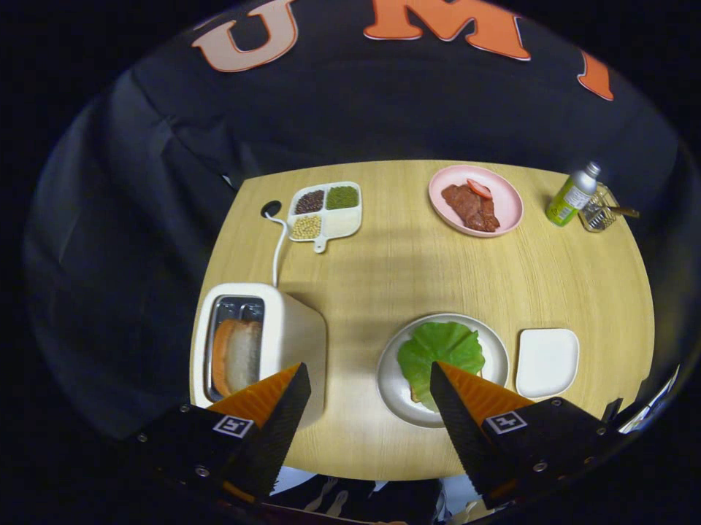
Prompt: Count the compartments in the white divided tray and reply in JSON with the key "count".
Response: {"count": 4}

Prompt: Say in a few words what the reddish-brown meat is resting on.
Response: A pink plate

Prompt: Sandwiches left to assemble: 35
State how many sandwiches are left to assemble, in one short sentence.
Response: There are 35 sandwiches left to assemble.

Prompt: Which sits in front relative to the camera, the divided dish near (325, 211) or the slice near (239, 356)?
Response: The slice

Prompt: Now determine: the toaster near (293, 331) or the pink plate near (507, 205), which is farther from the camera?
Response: The pink plate

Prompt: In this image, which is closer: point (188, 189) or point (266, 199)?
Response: Point (266, 199)

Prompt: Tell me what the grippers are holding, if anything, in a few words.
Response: Nothing visible

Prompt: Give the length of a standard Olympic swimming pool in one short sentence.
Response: A standard Olympic swimming pool is 50 metres long.

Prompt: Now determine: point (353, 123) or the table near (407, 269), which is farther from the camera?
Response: Point (353, 123)

